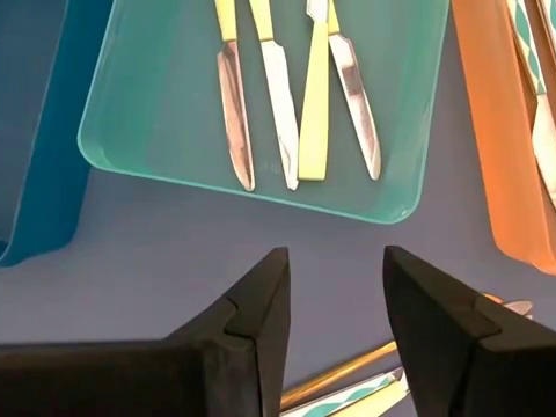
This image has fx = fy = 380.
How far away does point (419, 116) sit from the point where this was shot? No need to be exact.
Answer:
Point (419, 116) sits about 21 centimetres away.
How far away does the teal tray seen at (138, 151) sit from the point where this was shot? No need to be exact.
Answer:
The teal tray seen at (138, 151) sits about 27 centimetres away.
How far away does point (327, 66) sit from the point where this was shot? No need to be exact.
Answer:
Point (327, 66) sits about 26 centimetres away.
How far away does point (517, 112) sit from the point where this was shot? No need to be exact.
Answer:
Point (517, 112) sits about 21 centimetres away.
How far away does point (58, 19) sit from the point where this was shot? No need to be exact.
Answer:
Point (58, 19) sits about 28 centimetres away.
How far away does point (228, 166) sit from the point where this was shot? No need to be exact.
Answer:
Point (228, 166) sits about 27 centimetres away.
